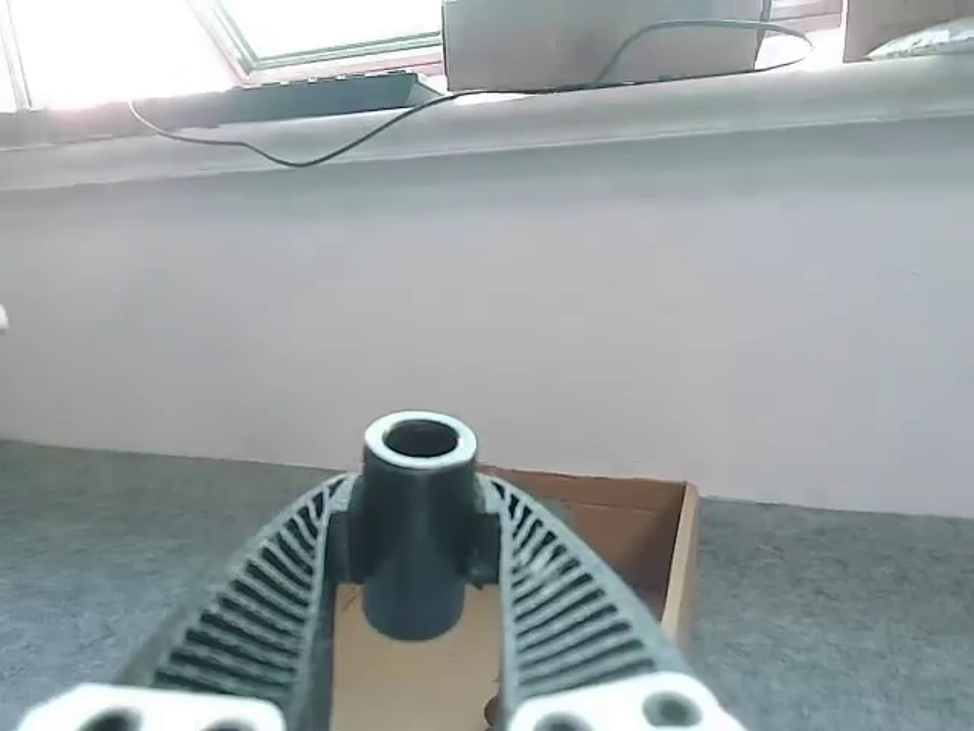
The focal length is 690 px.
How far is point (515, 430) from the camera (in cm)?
49.8
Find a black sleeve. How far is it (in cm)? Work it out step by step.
Pixel: (416, 517)
Opposite edges: (389, 636), (434, 412)
Span in the image = sqrt((434 - 389)^2 + (636 - 412)^2) = 228 px
Actual span: about 3.9 cm
Distance from the camera = focal length * actual span / span in the image = 690 * 3.9 / 228 = 11.8 cm
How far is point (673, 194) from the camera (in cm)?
40.5
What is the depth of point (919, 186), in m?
0.365
